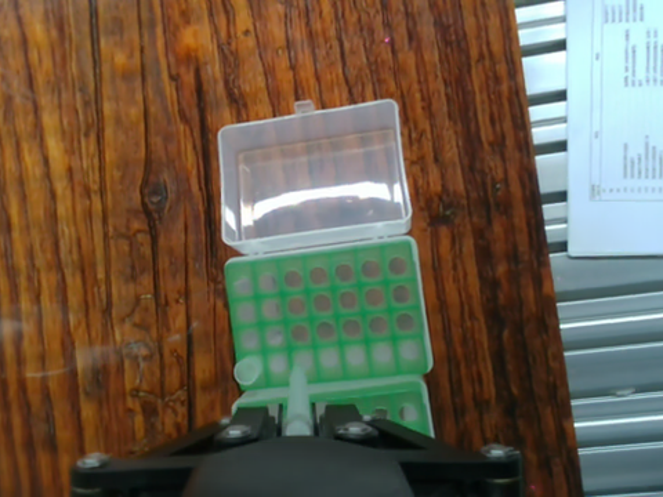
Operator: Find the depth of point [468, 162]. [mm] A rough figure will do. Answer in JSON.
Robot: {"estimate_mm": 515}
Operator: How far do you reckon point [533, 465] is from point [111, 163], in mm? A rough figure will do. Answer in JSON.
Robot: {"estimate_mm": 440}
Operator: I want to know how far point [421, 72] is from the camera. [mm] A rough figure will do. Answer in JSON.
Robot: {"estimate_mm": 518}
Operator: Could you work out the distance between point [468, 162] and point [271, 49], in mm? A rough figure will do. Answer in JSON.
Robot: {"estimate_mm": 193}
